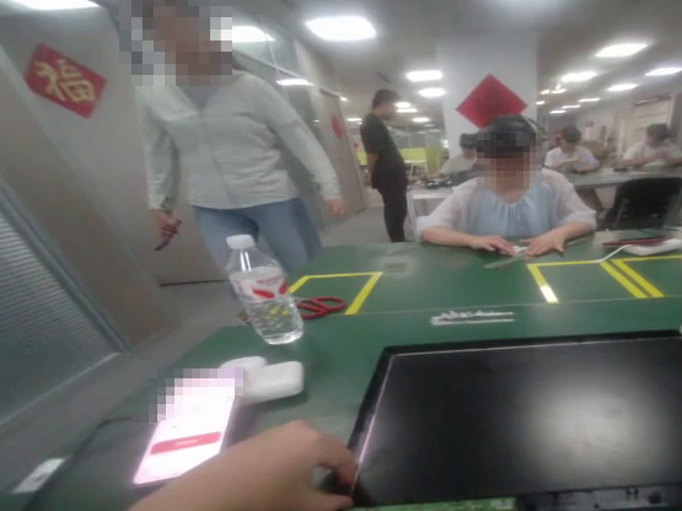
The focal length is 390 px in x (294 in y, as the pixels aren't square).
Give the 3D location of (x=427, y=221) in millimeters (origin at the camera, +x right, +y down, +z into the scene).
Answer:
(282, -154, 1294)

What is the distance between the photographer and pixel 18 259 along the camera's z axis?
6.620 ft

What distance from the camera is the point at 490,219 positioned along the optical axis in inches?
47.66

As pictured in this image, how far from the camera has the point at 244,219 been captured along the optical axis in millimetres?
1849

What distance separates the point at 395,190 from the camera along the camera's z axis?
3221 millimetres

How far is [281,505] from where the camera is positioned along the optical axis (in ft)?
0.907

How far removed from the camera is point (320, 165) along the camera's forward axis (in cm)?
162.0

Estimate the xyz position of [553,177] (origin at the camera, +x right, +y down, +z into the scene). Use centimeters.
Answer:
(66.4, -34.8, 115.3)

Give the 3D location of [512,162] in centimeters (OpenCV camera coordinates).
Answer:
(48.0, -36.4, 107.2)

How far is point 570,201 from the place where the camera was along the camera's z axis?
1.152 m

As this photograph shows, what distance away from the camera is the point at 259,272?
0.639 m

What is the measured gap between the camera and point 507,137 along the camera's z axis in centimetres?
107.6

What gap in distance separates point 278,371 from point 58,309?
1.835 metres
